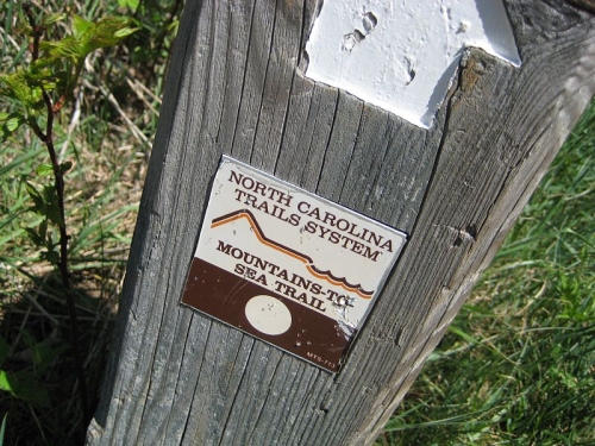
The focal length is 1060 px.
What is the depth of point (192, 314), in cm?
58.0
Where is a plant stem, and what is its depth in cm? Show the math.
Pixel: (60, 225)
Endpoints: (27, 7), (88, 421)
Size in the image = sqrt((88 - 27)^2 + (421 - 7)^2) = 418 px
Real size: about 25.0 cm
Depth = focal length * real size / size in the image = 1060 * 25.0 / 418 = 63.4 cm
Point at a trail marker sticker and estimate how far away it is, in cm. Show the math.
Pixel: (287, 265)
Endpoints: (206, 220), (370, 308)
Size in the image = sqrt((370 - 206)^2 + (308 - 220)^2) = 186 px
Real size: about 9.4 cm
Depth = focal length * real size / size in the image = 1060 * 9.4 / 186 = 53.6 cm
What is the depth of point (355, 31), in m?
0.467
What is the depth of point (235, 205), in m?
0.526
